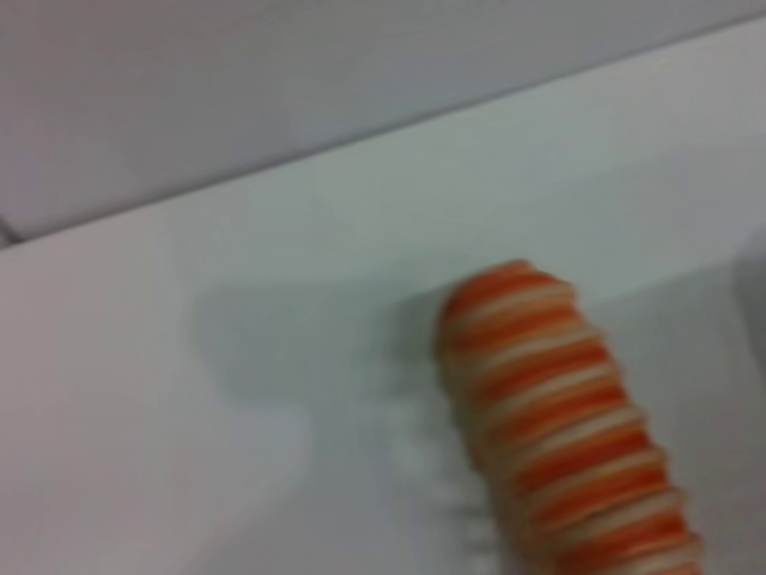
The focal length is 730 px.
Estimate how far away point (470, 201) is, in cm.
33.4
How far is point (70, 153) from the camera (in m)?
0.288
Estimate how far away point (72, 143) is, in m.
0.283
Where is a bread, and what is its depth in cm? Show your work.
Pixel: (589, 503)
Edges: (481, 473), (632, 404)
Size in the image = √((632 − 481)² + (473 − 404)²) = 166 px
True size ≈ 5.8 cm
Distance = focal length × true size ÷ size in the image = 730 × 5.8 ÷ 166 = 25.5 cm
